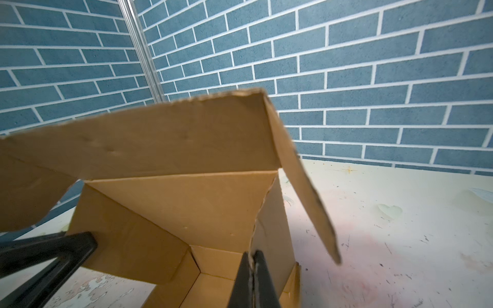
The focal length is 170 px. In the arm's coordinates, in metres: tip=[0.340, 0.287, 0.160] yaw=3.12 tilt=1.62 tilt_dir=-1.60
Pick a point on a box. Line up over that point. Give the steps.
Box: pixel (213, 137)
Spot straight below the gripper: (248, 260)
Gap right in the picture ≈ -0.004 m
Gap up in the picture ≈ 0.003 m
Picture right, in the arm's axes = (cos(yaw), sin(yaw)) = (cos(3.12), sin(3.12)) = (-1.000, 0.022)
Picture up, in the arm's axes = (-sin(yaw), cos(yaw)) = (-0.022, -1.000)
Move = gap right · picture right + gap up · picture up = -0.004 · (-1.000, 0.022) + 0.003 · (-0.022, -1.000) = (0.004, -0.003) m
New position = tip + move = (0.340, 0.287) + (0.004, -0.003) = (0.344, 0.284) m
Length of the move = √(0.004² + (-0.003)²) = 0.005 m
Lined up before moving (within 0.02 m)? 0.005 < 0.02, so yes
